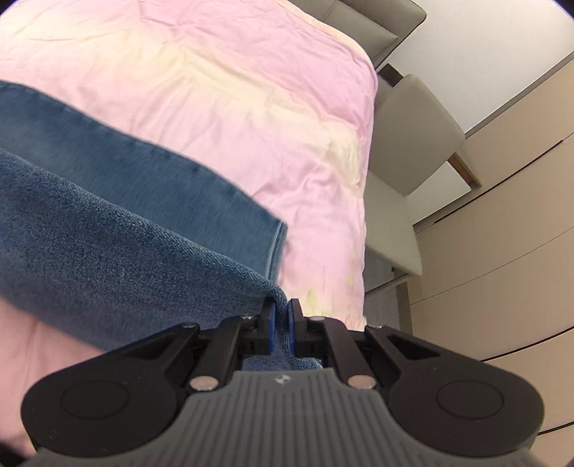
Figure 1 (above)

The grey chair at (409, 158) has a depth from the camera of 89.9 centimeters.
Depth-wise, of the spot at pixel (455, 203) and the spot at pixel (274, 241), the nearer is the spot at pixel (274, 241).
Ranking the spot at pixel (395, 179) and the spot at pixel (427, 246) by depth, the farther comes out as the spot at pixel (427, 246).
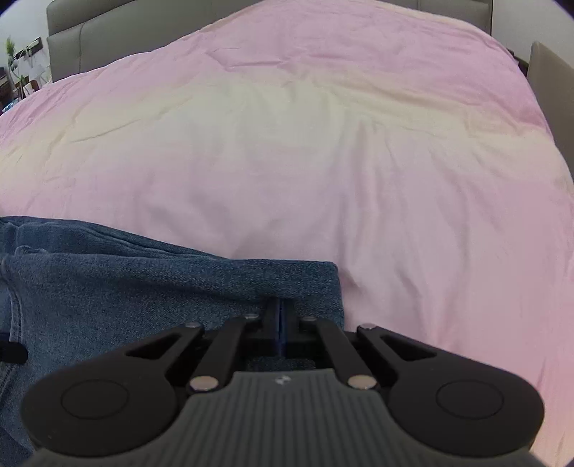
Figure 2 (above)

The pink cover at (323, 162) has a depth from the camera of 23.4 centimeters.
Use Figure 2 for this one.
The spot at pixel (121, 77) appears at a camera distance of 43.4 centimeters.
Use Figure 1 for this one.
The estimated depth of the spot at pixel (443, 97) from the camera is 104.7 centimeters.
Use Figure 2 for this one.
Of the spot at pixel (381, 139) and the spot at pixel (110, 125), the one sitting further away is the spot at pixel (110, 125).
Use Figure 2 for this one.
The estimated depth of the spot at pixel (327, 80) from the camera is 33.3 centimeters.
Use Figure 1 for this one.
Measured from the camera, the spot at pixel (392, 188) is 103.6 centimeters away.
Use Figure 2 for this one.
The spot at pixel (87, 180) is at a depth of 24.2 centimeters.
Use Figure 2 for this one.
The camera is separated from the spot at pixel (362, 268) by 17.1 centimeters.
